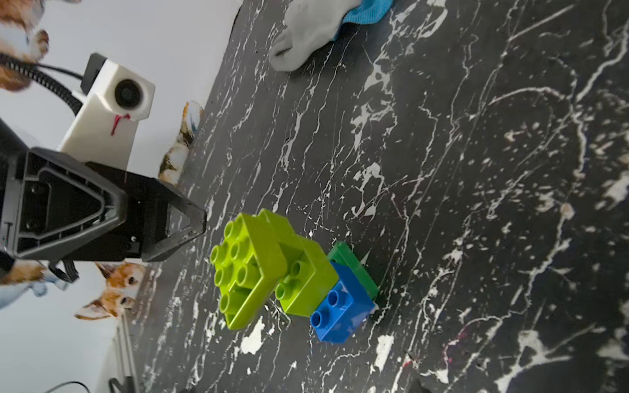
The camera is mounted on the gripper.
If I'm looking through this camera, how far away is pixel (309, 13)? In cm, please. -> 34.3 cm
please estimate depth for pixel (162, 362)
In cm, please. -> 42.5 cm
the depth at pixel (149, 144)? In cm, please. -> 66.7 cm
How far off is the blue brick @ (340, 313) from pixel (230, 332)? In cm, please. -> 19.8 cm
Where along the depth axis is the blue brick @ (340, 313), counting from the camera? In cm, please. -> 16.2 cm
